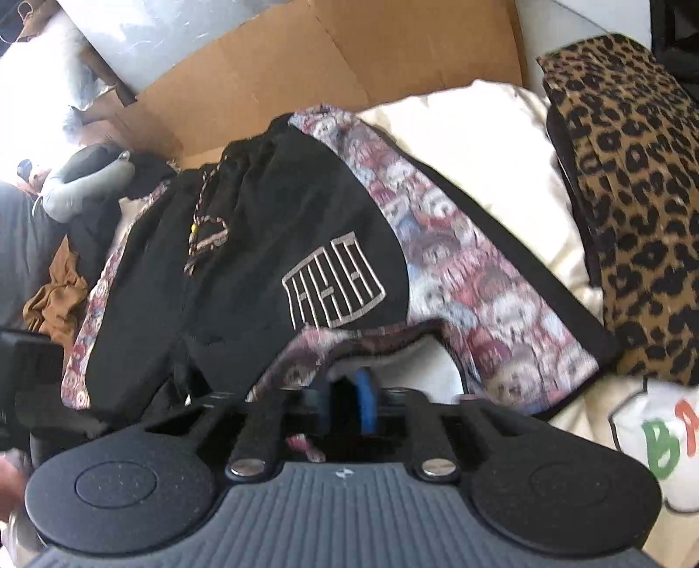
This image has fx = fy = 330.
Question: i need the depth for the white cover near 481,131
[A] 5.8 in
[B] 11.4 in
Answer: B

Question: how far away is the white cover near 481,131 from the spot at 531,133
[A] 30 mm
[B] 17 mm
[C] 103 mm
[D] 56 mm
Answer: D

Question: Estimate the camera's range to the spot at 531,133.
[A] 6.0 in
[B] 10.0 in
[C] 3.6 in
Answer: B

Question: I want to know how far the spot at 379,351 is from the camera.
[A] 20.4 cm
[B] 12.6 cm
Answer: A

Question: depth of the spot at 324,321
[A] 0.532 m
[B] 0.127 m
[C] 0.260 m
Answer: C

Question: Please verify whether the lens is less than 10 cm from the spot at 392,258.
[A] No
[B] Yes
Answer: A

